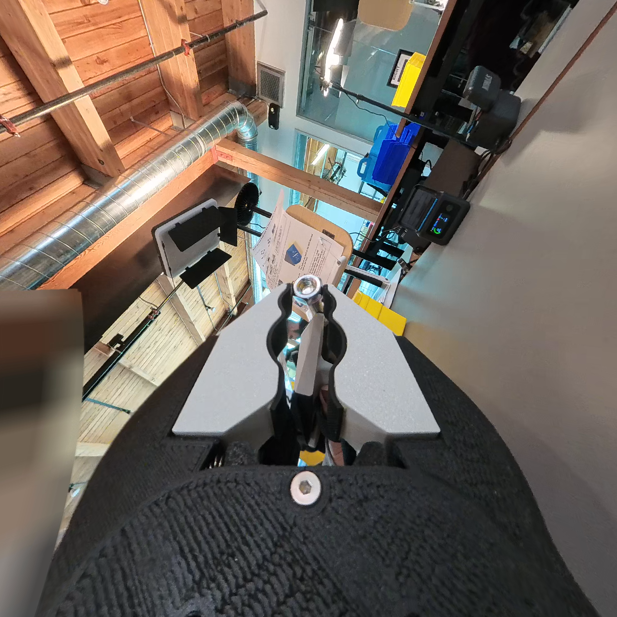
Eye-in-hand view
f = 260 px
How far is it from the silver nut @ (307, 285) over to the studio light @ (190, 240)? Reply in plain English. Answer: The actual distance between the silver nut @ (307, 285) and the studio light @ (190, 240) is close to 0.82 metres.
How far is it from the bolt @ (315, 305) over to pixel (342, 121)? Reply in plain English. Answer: The actual distance between the bolt @ (315, 305) and pixel (342, 121) is close to 4.41 metres.
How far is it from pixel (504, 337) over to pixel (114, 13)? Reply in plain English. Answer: The actual distance between pixel (504, 337) and pixel (114, 13) is close to 3.64 metres.
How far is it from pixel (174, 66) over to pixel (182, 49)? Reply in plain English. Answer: The actual distance between pixel (174, 66) and pixel (182, 49) is close to 0.49 metres.
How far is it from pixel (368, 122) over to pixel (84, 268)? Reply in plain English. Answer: The actual distance between pixel (368, 122) and pixel (84, 268) is close to 3.74 metres.
